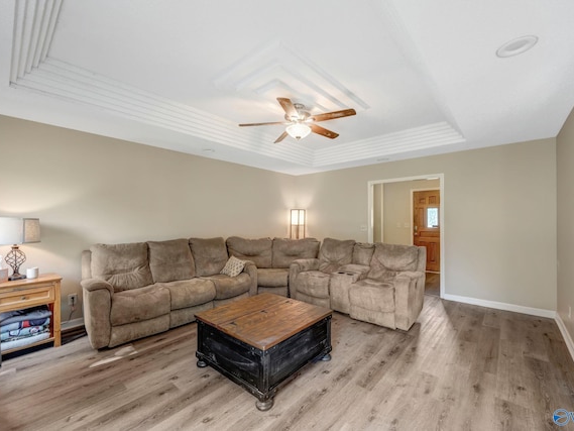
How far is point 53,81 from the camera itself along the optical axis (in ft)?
7.94

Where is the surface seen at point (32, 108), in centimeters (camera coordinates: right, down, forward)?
(-262, -110, 271)

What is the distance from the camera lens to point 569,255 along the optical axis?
2745 millimetres

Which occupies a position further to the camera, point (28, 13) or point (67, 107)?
point (67, 107)

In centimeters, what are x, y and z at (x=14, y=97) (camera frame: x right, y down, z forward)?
(-256, -111, 248)

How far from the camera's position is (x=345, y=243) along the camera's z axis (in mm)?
4470

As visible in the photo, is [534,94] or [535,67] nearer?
[535,67]

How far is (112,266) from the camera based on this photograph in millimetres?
3210

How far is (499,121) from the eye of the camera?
9.73 feet

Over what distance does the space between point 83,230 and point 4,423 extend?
2.15 meters

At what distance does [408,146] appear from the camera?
13.4ft

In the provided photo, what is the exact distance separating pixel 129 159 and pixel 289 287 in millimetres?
3071

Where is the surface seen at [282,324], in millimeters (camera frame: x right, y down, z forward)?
(-33, 948, 2249)

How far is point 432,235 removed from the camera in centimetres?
636

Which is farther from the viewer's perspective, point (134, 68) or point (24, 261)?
point (24, 261)

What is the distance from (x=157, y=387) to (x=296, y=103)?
120 inches

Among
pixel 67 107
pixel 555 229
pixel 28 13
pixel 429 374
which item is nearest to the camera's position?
pixel 28 13

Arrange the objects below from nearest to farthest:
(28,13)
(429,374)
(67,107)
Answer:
(28,13), (429,374), (67,107)

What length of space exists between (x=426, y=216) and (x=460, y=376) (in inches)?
193

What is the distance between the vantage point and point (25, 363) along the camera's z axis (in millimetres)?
2462

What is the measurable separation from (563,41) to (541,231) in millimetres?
2866

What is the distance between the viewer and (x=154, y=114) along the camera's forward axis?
3.03 metres

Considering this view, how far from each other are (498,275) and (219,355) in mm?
4113
